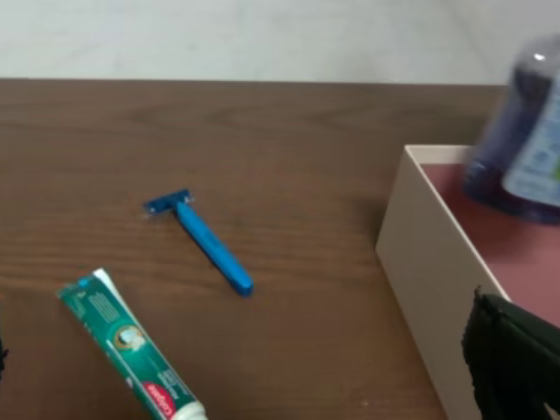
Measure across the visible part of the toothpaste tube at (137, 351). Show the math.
True size ≈ 2.3 cm
Endpoints: (115, 367), (152, 341)
Size in the image = √((152 - 115)² + (367 - 341)²) = 45 px
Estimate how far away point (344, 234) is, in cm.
38.1
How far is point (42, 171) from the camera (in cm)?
43.5
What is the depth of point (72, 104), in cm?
54.8
